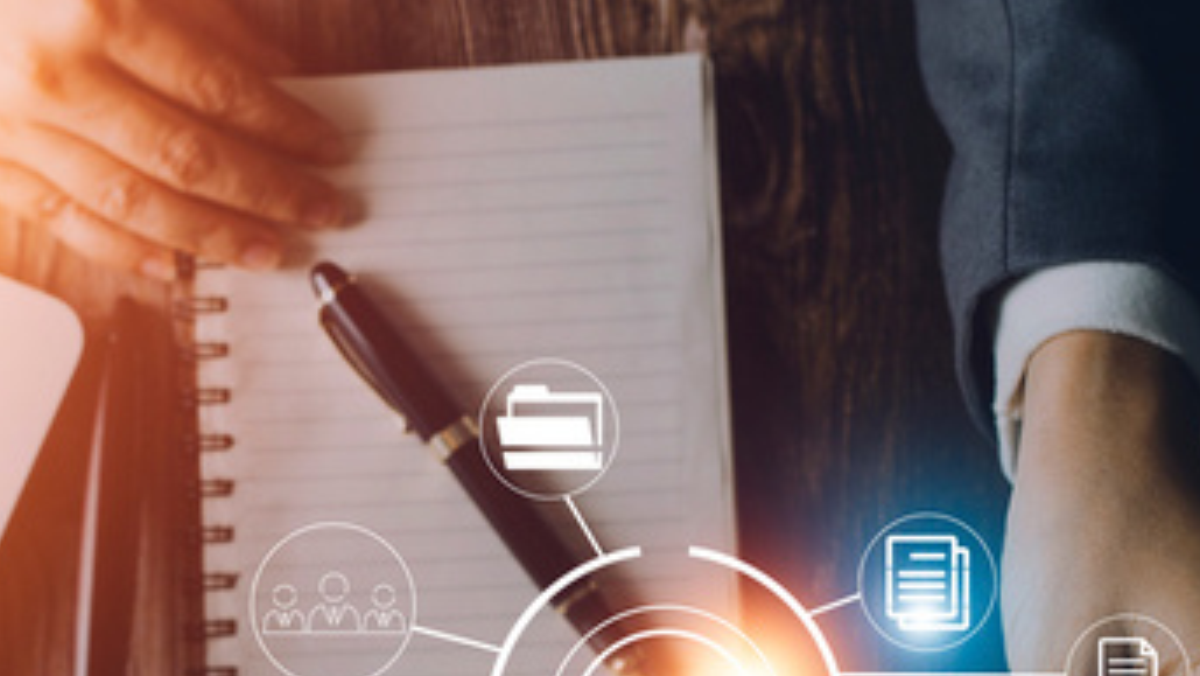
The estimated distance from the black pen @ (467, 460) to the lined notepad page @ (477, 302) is two inches.
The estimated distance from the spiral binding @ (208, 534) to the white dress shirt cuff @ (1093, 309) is ten inches.
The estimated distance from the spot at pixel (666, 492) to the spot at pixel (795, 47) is five inches.
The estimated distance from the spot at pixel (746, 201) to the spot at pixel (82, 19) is eight inches.
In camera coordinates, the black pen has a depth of twenty inches.
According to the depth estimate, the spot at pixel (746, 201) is twenty-one inches from the camera.
